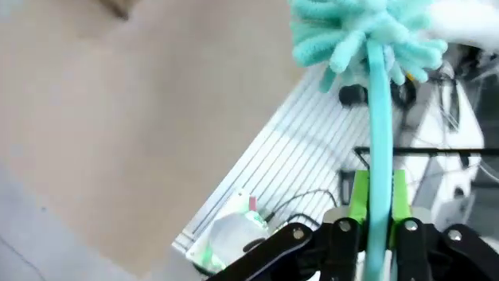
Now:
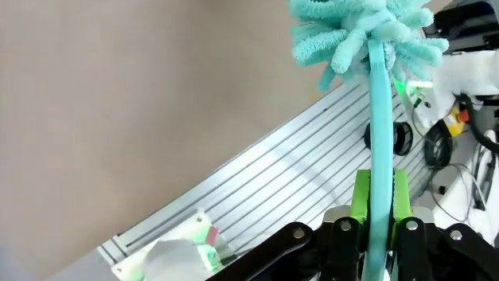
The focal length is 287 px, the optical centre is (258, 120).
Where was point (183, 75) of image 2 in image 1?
[203, 97]
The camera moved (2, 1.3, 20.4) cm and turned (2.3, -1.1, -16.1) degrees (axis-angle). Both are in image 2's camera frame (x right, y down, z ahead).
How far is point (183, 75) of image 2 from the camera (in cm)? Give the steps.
Match in image 1: (203, 97)
Lens distortion: small
Corrected for the turn = (203, 97) rotated by (-2.3, 1.1, 16.1) degrees = (216, 95)
Parallax in x = 216 - 183 = 33 px
Pixels from centre = 216 - 258 = -42 px
Depth = (focal length * move right - pixels from centre * move ahead) / parallax = (287 * 2 - (-42) * 20.4) / 33 = (574 - (-856.8)) / 33 = 1430.8 / 33 = 43.4 cm
